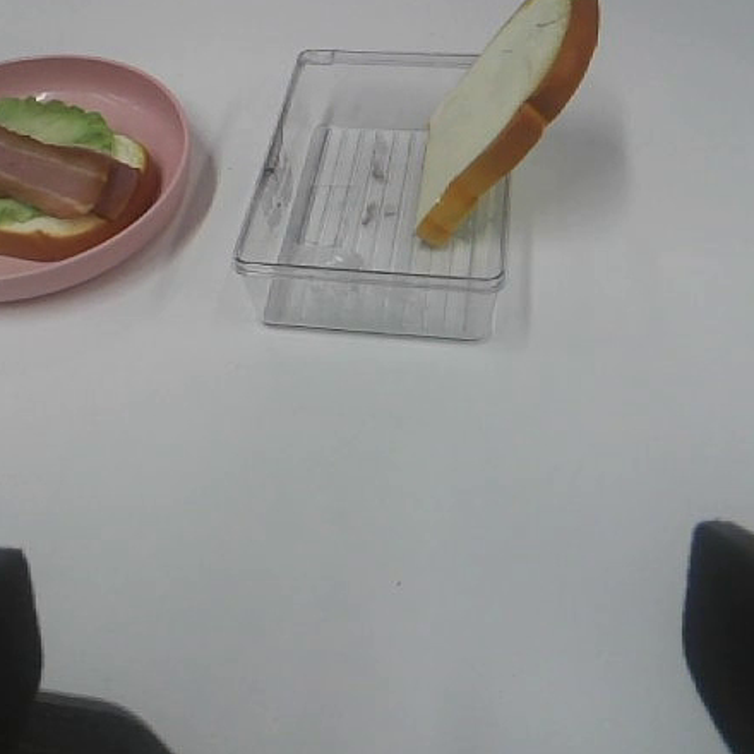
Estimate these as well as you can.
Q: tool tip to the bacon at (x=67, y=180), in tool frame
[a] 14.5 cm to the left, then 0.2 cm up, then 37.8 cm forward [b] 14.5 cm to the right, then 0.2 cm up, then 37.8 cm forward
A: [a] 14.5 cm to the left, then 0.2 cm up, then 37.8 cm forward
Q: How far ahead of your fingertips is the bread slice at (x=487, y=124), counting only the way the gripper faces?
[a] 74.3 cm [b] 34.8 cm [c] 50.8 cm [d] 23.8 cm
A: [b] 34.8 cm
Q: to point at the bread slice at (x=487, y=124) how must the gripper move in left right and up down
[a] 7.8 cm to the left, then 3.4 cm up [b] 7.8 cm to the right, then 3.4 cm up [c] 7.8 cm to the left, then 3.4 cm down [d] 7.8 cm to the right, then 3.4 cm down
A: [b] 7.8 cm to the right, then 3.4 cm up
